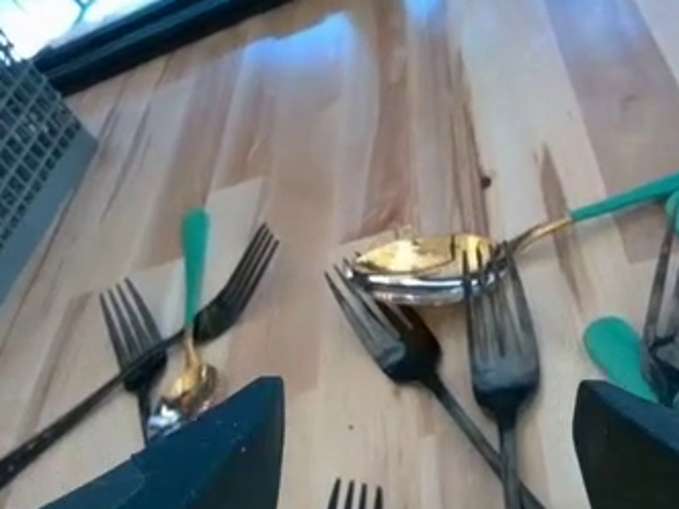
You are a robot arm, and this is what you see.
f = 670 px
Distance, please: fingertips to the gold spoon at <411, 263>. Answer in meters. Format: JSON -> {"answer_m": 0.169}
